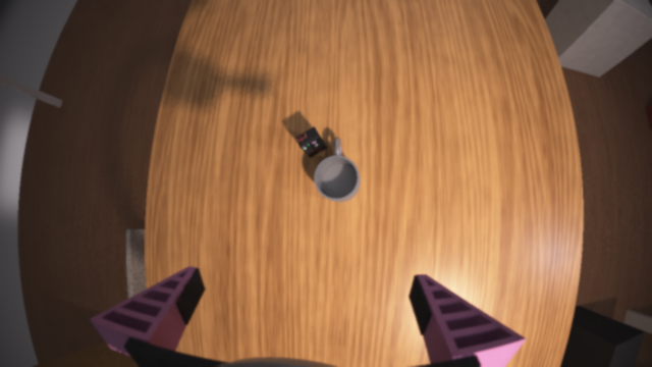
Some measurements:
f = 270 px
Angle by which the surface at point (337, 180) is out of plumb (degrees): 90 deg
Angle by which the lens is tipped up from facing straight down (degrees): 12 deg
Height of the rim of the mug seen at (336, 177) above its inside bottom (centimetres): 5.3 cm
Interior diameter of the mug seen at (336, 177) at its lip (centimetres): 6.6 cm
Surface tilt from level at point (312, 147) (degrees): 89 deg
